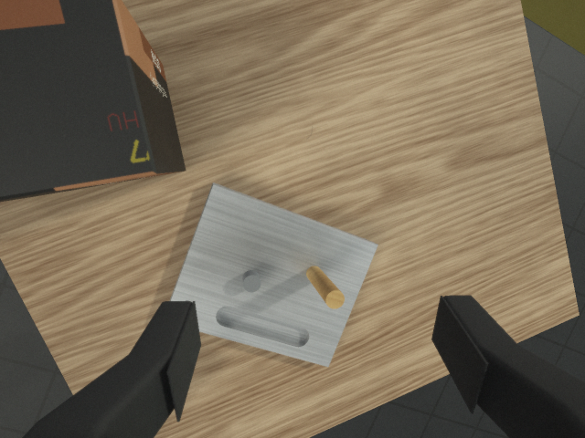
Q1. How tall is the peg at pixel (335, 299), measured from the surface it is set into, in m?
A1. 0.03

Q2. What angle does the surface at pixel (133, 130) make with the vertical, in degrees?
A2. 90

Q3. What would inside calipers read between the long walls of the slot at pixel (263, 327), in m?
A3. 0.01

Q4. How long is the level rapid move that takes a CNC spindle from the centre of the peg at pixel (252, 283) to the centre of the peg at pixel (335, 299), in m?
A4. 0.03

